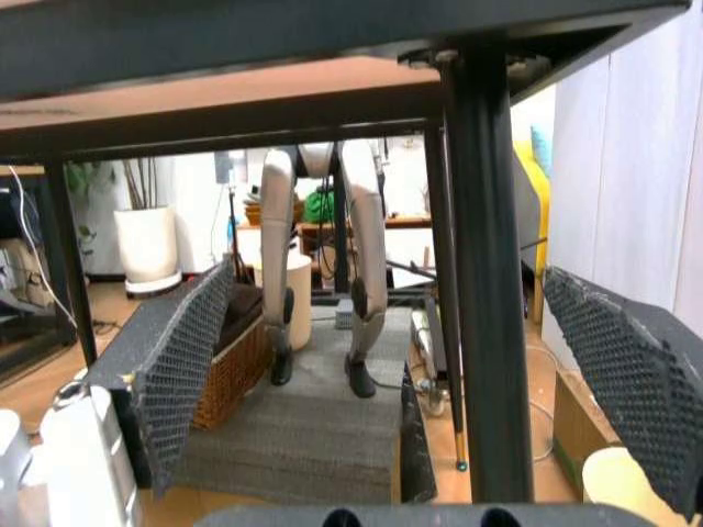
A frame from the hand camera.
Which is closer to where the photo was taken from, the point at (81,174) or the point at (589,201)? point at (589,201)
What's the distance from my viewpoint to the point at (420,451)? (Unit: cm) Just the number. 103
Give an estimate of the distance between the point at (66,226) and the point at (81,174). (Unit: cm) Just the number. 198
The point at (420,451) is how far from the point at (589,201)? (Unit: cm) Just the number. 89
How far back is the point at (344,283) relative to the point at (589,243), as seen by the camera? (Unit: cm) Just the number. 76
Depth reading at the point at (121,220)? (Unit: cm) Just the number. 244
